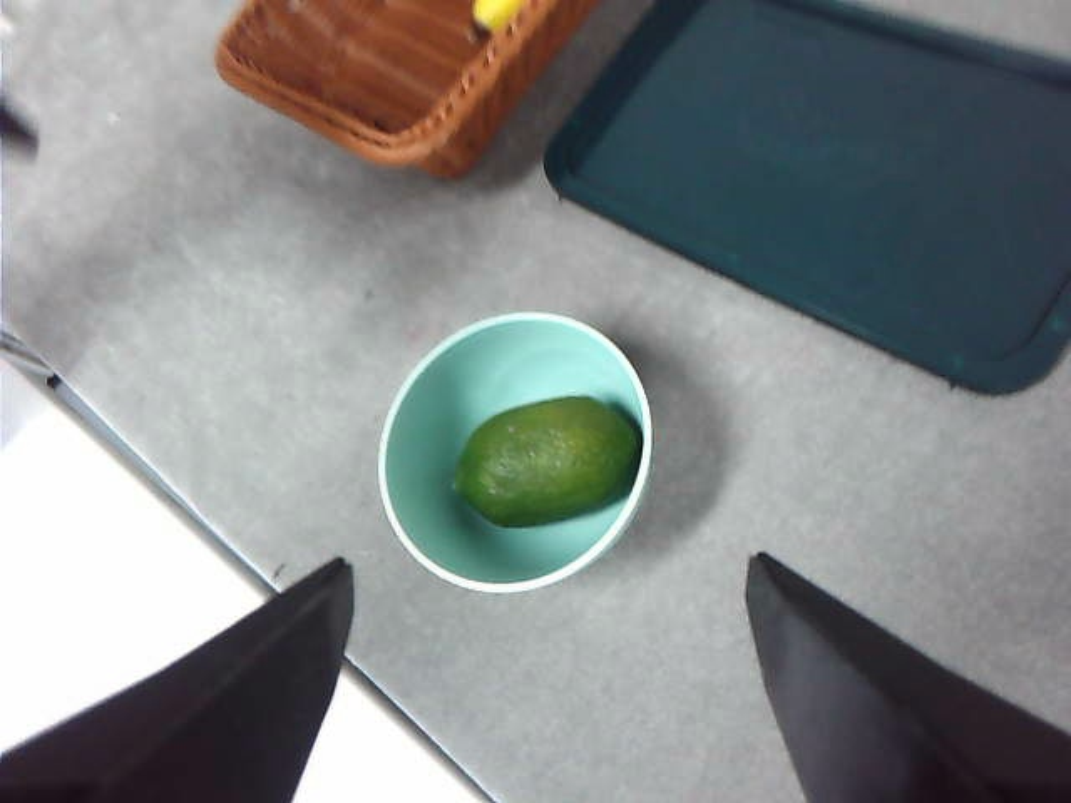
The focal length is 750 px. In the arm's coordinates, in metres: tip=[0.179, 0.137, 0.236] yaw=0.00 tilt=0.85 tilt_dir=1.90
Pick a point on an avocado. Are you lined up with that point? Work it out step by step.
Avocado: at (548, 460)
Going straight down, the gripper lands at: (726, 679)
Error right in the picture ≈ -0.058 m
Error up in the picture ≈ 0.081 m
Picture right, in the arm's axes = (cos(yaw), sin(yaw)) = (cos(0.00), sin(0.00)) = (1.000, 0.000)
Picture up, in the arm's axes = (-sin(yaw), cos(yaw)) = (0.000, 1.000)
Move = error right · picture right + error up · picture up = -0.058 · (1.000, 0.000) + 0.081 · (0.000, 1.000) = (-0.058, 0.081) m
Goal = tip + move = (0.179, 0.137) + (-0.058, 0.081) = (0.121, 0.218) m
Distance to move = √((-0.058)² + 0.081²) = 0.100 m
Lined up (within 0.02 m)? 0.100 ≥ 0.02, so no
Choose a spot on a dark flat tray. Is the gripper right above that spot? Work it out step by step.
Dark flat tray: at (839, 168)
Going straight down, the gripper lands at: (726, 679)
Error right in the picture ≈ 0.074 m
Error up in the picture ≈ 0.230 m
Picture right, in the arm's axes = (cos(yaw), sin(yaw)) = (cos(0.00), sin(0.00)) = (1.000, 0.000)
Picture up, in the arm's axes = (-sin(yaw), cos(yaw)) = (0.000, 1.000)
Move = error right · picture right + error up · picture up = 0.074 · (1.000, 0.000) + 0.230 · (0.000, 1.000) = (0.074, 0.230) m
Goal = tip + move = (0.179, 0.137) + (0.074, 0.230) = (0.253, 0.367) m
Distance to move = √(0.074² + 0.230²) = 0.242 m
Lined up (within 0.02 m)? 0.242 ≥ 0.02, so no
